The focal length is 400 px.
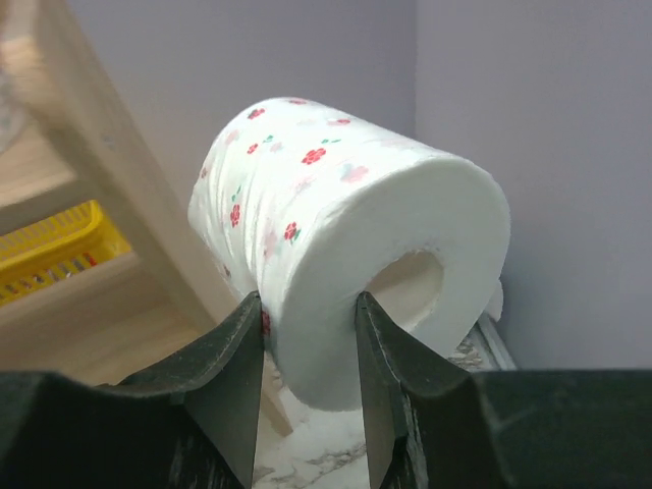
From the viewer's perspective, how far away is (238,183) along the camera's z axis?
161mm

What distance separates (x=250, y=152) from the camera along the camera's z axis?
6.58 inches

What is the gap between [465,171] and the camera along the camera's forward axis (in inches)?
5.14

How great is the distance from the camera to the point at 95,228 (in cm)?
45.8

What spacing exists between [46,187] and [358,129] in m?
0.151

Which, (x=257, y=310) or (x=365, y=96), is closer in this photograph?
(x=257, y=310)

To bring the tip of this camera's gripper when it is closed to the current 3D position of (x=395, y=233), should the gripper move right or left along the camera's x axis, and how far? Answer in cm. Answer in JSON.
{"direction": "right", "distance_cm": 2.8}

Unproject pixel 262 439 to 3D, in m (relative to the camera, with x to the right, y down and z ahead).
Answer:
(-0.085, 0.247, 0.510)

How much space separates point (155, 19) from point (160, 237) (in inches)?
19.04

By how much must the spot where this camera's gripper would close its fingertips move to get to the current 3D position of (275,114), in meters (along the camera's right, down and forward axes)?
(-0.018, -0.080, 0.032)

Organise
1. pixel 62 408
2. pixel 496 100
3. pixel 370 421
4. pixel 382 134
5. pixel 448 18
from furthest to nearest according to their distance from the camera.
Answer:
pixel 448 18, pixel 496 100, pixel 382 134, pixel 370 421, pixel 62 408

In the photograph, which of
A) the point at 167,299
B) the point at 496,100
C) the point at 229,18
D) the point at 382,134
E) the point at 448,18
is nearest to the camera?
the point at 382,134

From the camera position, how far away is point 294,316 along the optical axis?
0.124 metres

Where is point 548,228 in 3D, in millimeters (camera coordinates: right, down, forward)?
(237, -19, 429)

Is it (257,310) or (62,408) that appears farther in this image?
(257,310)

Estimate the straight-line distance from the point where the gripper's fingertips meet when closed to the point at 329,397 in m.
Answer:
0.038

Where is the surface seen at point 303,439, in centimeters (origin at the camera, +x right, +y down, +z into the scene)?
(-3.2, 24.3, 50.2)

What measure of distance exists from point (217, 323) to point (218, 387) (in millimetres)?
243

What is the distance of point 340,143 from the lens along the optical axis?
0.140 m

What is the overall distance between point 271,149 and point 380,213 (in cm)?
6.0

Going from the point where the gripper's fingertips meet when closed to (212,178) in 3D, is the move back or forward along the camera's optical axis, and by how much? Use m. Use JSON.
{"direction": "forward", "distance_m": 0.035}

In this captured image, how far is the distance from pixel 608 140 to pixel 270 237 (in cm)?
32.7

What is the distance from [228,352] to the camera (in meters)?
0.088

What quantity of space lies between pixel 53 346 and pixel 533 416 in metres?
0.466

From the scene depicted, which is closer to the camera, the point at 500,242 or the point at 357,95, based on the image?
the point at 500,242

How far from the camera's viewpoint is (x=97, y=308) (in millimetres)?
412

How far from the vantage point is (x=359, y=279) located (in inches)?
5.11
